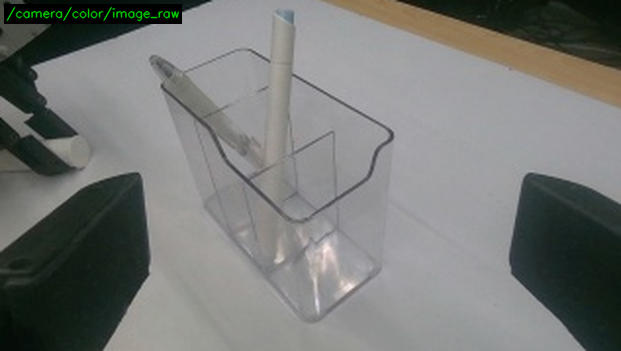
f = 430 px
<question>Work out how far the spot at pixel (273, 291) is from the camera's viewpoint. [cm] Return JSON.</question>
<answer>{"result_cm": 25.5}</answer>
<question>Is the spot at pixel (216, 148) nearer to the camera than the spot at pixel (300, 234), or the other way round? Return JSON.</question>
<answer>{"result": "spot at pixel (300, 234)"}</answer>
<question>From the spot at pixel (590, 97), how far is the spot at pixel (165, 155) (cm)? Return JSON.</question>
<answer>{"result_cm": 39.2}</answer>
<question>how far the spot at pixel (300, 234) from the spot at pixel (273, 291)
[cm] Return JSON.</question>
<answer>{"result_cm": 8.8}</answer>
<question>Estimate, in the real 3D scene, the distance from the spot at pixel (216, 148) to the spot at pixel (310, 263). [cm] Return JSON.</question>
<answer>{"result_cm": 7.3}</answer>
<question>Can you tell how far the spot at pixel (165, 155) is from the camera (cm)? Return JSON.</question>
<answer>{"result_cm": 35.3}</answer>
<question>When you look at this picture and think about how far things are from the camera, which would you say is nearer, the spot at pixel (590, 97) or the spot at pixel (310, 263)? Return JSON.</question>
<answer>{"result": "spot at pixel (310, 263)"}</answer>
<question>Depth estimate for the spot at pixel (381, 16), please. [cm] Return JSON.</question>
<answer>{"result_cm": 57.0}</answer>
